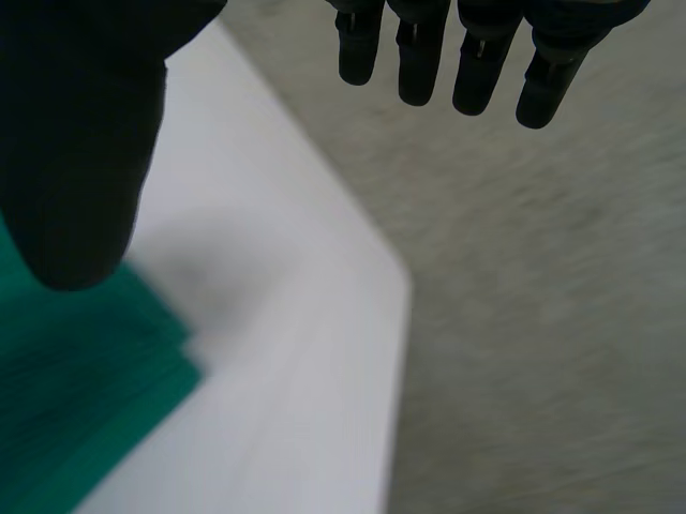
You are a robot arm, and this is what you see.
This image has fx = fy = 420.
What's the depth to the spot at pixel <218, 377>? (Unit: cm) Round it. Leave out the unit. 27
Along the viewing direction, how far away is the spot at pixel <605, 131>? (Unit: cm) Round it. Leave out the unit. 55
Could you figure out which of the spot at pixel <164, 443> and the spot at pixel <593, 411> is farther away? spot at pixel <593, 411>
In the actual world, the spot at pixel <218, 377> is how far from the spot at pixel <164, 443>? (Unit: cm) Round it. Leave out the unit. 5
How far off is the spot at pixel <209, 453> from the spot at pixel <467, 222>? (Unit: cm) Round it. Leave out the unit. 51
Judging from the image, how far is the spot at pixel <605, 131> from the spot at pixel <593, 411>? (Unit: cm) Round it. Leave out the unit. 48
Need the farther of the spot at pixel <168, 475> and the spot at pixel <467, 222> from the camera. spot at pixel <467, 222>
